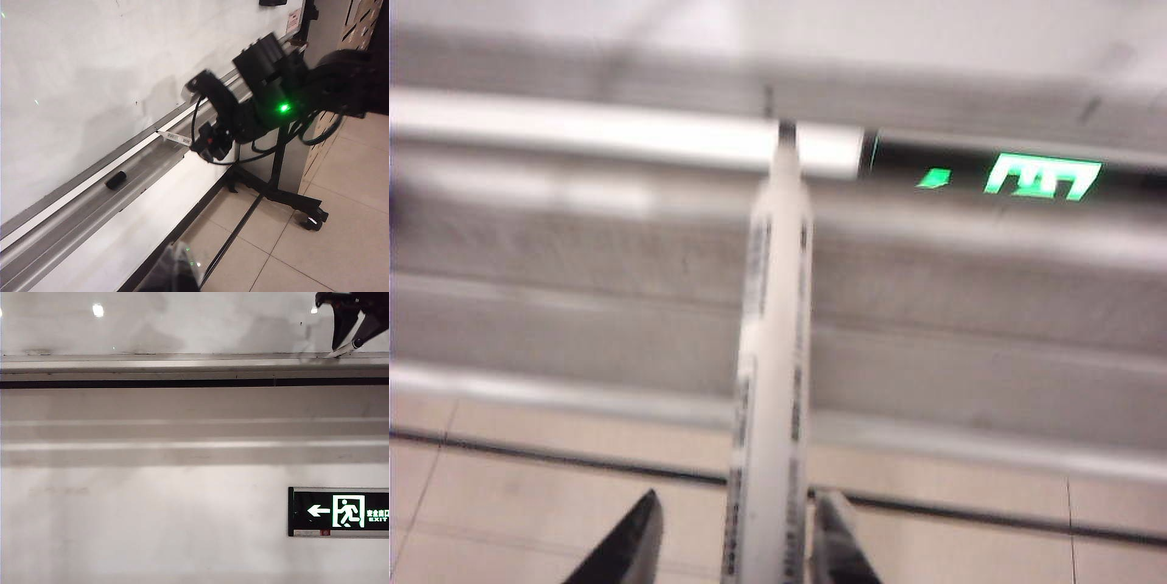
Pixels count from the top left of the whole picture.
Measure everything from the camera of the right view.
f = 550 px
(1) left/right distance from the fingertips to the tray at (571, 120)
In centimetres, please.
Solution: left by 4.8 centimetres
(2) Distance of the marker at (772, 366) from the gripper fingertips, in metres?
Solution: 0.026 metres
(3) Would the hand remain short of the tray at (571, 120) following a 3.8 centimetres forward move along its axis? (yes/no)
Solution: yes
